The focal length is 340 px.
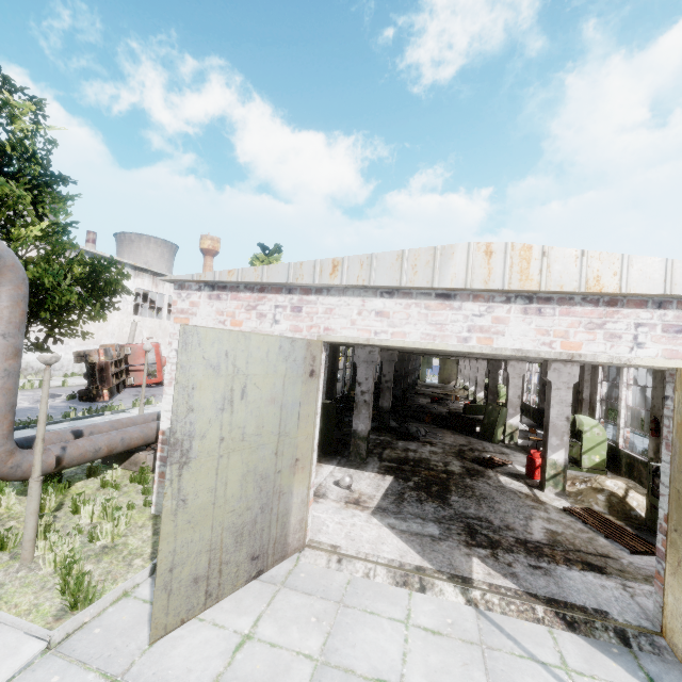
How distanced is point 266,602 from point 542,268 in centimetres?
658

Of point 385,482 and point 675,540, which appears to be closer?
point 675,540

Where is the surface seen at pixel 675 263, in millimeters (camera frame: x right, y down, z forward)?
(4776, -1104, 4875)

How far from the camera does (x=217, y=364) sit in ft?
15.1

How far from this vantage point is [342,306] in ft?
21.0

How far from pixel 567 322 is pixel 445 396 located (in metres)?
29.9

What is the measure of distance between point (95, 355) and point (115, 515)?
14.7m

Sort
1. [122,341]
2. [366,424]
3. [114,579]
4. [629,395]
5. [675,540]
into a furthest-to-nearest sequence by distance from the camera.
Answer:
[122,341] > [629,395] > [366,424] > [114,579] > [675,540]

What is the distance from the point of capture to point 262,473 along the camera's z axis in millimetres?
5371

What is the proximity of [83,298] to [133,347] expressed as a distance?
17.8m

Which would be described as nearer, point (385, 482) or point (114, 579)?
point (114, 579)

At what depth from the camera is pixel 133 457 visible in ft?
31.0

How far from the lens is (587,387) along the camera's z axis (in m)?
15.2

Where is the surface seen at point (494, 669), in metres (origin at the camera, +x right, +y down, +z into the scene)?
(1.92, 4.11, 4.26)

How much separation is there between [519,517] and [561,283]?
6.16 meters

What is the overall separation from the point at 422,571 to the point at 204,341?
5339mm

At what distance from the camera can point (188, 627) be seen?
451 cm

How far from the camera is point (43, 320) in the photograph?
830 cm

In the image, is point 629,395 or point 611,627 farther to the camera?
point 629,395

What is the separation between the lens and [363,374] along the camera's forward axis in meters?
11.8

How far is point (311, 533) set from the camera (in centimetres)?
686

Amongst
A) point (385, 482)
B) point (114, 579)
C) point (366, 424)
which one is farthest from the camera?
point (366, 424)

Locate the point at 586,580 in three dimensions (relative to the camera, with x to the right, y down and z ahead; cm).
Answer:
(438, 427, 608)
